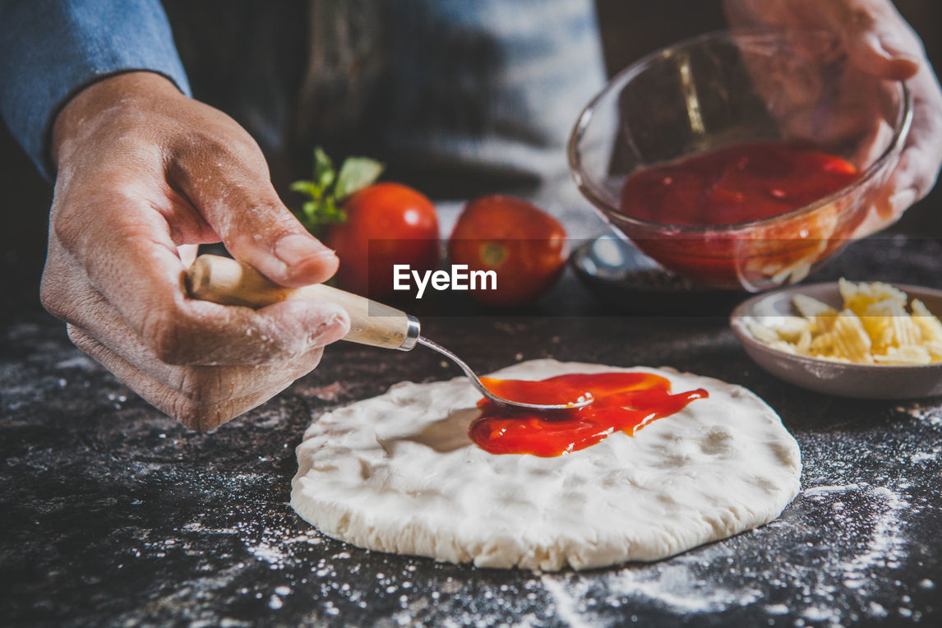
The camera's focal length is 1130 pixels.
### Check whether the width of the whole red tomato at [510, 248] is under 3 centimetres. Yes or no?
No

### Check the length of the spoon at [357, 306].
~16.4 centimetres

### Longest side of the pizza dough at [544, 499] — how long?
~20.5 centimetres

### Quick check: width of the glass bowl at [742, 113]?
~18.7 centimetres

